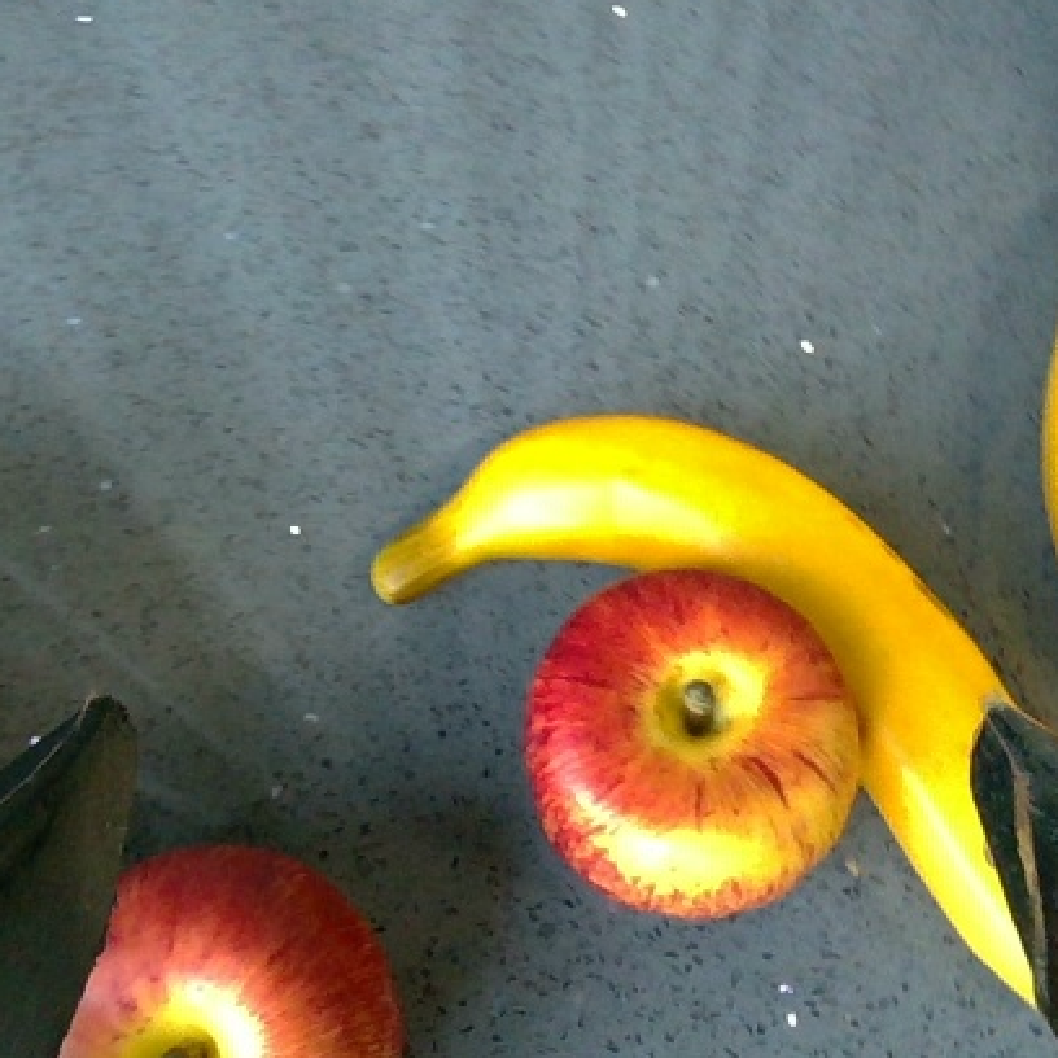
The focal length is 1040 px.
- If I pad the canvas so the apple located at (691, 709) ends up centred, which side needs no padding, right or left?
- left
- If I flick the apple sideways toward whichever left-or-right border of the image is farthest, does it go left or right?
- left
